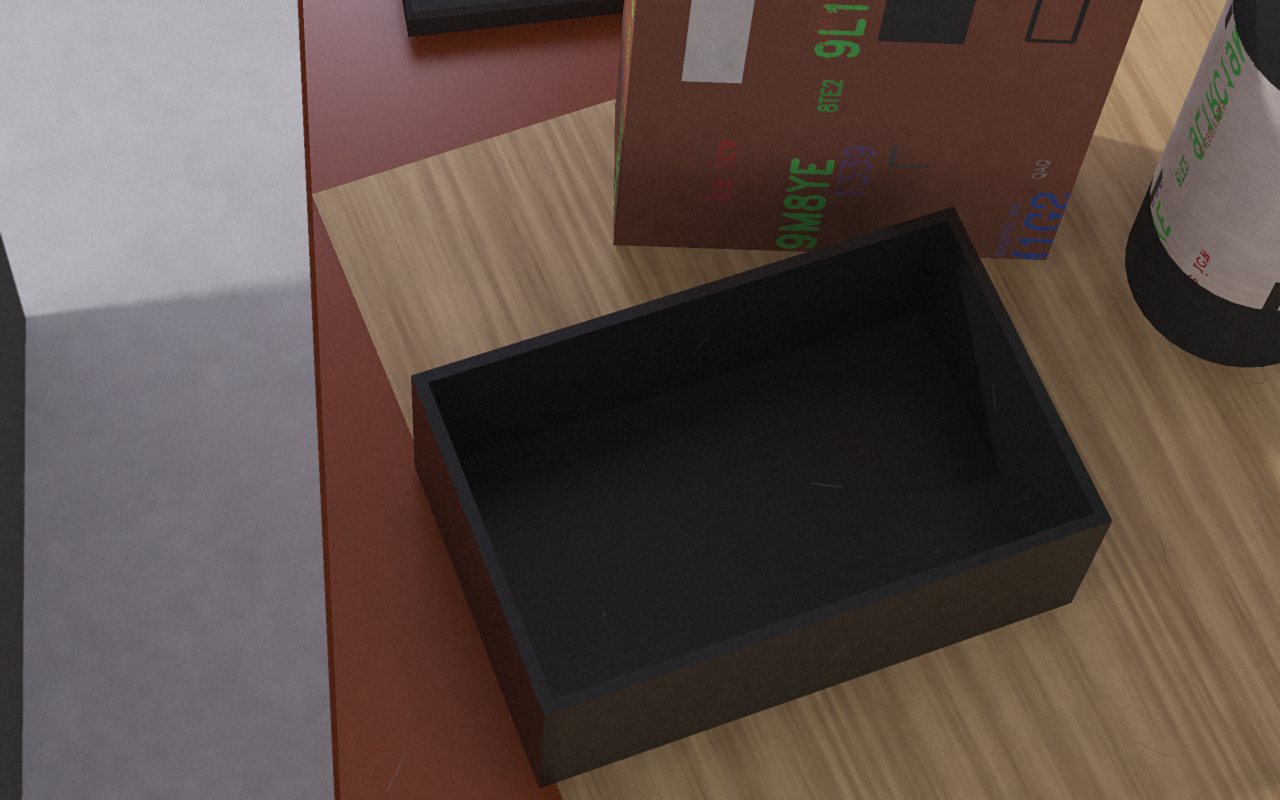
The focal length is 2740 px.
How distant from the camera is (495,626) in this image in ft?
2.728

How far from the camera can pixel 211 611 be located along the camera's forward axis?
5.983 ft

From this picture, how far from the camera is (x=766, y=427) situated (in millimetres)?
907

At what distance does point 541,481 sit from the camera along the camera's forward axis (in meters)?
0.893

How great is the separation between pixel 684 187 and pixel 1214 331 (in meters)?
0.183

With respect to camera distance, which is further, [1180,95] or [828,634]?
[1180,95]

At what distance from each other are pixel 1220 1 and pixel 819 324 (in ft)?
0.705

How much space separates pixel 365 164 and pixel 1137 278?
0.268 meters

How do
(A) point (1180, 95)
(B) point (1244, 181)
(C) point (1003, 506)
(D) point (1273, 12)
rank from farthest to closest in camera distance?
(A) point (1180, 95)
(C) point (1003, 506)
(B) point (1244, 181)
(D) point (1273, 12)

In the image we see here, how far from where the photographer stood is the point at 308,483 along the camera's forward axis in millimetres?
1871

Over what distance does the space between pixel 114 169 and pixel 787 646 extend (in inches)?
49.40

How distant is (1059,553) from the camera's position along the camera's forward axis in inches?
33.04

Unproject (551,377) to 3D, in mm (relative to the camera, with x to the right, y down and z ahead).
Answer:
(-28, -7, 868)

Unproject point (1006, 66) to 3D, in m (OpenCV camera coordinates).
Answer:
(0.112, -0.102, 0.841)

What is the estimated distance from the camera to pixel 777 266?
2.839 ft

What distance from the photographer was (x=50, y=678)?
5.892 feet

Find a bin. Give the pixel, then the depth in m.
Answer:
(751,492), 0.896 m

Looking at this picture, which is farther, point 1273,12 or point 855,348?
point 855,348
